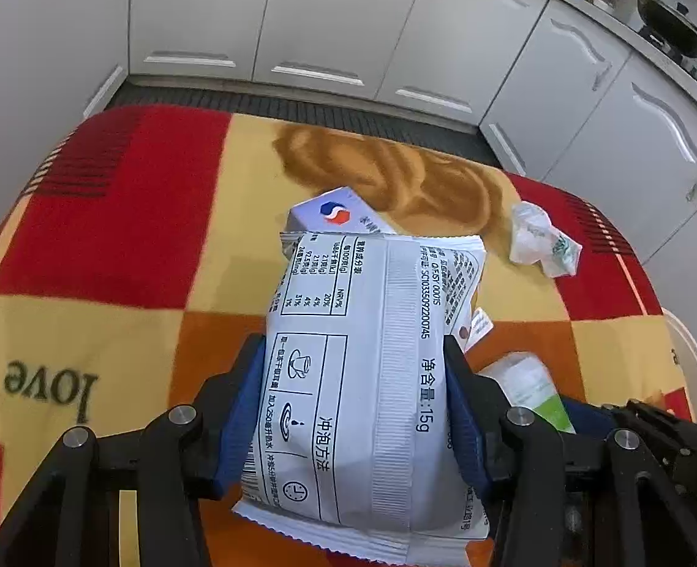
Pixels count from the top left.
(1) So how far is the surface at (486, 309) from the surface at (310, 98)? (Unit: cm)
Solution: ~122.8 cm
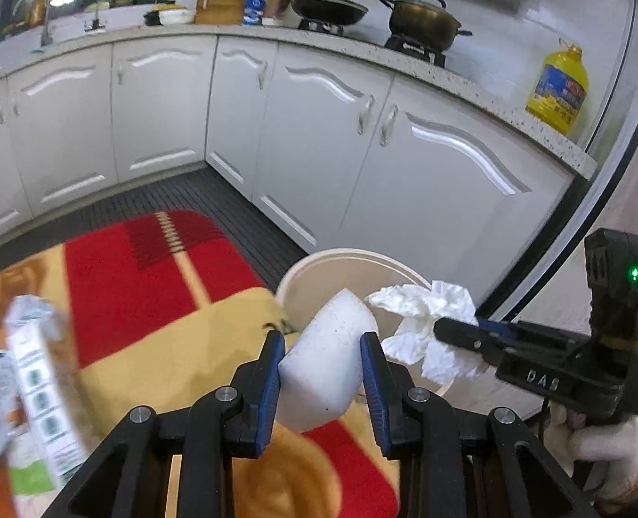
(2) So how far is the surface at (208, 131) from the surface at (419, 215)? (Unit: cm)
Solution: ~108.8 cm
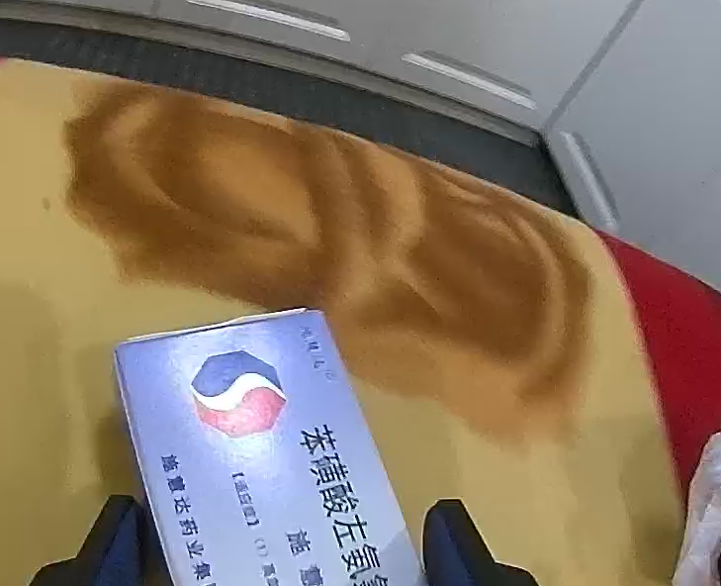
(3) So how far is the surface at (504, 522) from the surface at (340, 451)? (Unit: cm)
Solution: ~6.4 cm
